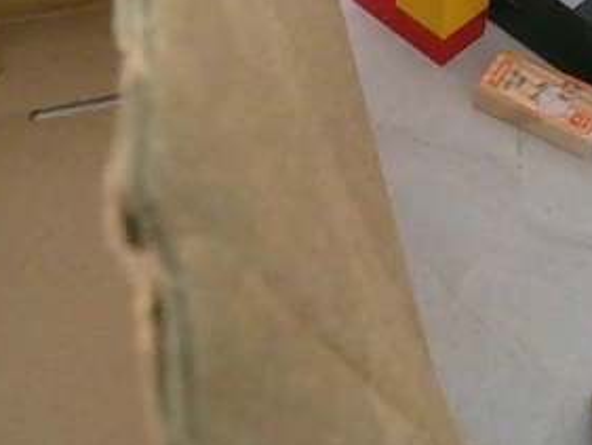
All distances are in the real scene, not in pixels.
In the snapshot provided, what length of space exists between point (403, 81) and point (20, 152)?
17.9 centimetres

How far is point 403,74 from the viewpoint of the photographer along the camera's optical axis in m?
0.394

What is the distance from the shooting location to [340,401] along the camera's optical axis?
62 mm

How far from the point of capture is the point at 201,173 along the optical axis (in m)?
0.054

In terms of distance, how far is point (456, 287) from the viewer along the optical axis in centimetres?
33.4

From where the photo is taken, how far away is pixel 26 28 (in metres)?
0.398

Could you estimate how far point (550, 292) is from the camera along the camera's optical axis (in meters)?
0.329

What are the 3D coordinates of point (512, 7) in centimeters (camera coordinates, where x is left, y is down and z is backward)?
(-10.4, -10.3, -38.3)

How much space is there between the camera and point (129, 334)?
13.37 inches

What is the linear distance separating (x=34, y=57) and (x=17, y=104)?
0.023 m

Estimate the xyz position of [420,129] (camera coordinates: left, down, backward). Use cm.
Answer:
(-5.8, -4.3, -37.7)

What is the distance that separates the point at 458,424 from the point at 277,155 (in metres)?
0.264

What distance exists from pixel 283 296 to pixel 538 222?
0.306m

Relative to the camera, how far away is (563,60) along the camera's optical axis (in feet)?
1.229

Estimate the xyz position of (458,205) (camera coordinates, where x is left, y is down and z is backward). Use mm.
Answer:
(-71, -7, -355)

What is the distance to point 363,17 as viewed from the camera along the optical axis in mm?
416
